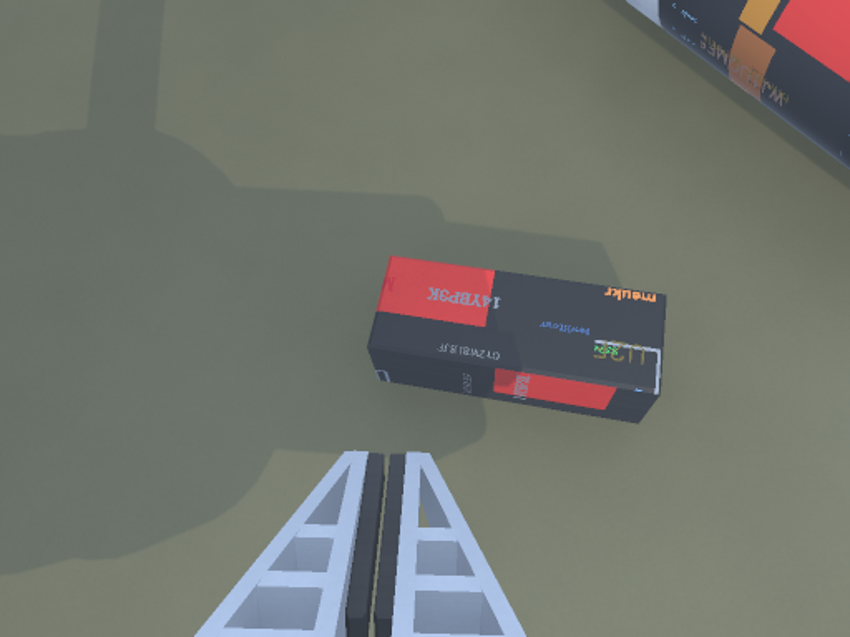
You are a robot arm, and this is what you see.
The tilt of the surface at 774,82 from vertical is 13°.
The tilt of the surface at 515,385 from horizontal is 90°.
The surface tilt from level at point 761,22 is 83°.
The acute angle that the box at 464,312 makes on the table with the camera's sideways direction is 11°.
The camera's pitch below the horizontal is 65°.
